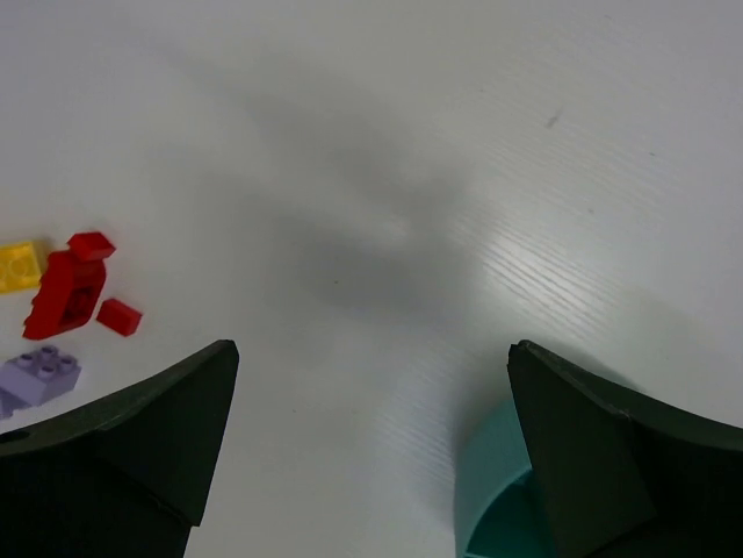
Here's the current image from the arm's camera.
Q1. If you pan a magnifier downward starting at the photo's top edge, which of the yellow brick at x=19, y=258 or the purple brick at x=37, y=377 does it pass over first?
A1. the yellow brick

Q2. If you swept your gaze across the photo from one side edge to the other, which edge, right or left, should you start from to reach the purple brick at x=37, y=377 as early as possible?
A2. left

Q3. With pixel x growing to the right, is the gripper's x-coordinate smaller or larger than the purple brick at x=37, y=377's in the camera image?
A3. larger

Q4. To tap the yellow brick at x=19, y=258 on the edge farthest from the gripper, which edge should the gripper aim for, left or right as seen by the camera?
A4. left

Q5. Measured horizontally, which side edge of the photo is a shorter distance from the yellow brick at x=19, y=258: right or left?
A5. left

